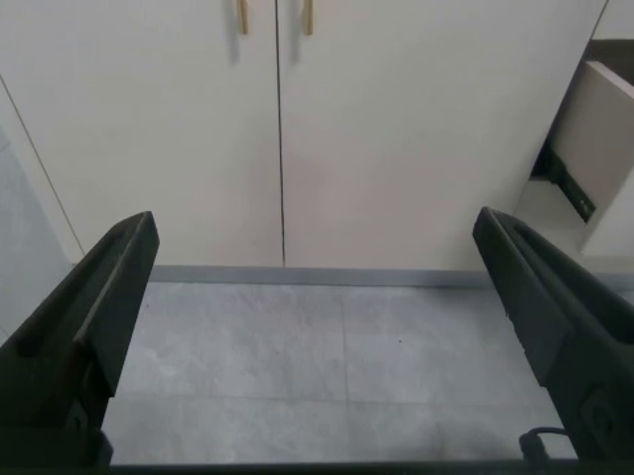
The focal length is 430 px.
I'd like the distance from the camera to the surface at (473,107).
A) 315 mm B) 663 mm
B)
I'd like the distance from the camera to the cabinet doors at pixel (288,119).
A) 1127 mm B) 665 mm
B)
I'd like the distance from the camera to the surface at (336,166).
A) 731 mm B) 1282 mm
A)
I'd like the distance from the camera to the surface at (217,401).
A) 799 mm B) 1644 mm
A)
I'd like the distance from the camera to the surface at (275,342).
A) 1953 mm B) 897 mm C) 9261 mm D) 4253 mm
B)
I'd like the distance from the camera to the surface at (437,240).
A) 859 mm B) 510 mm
A)
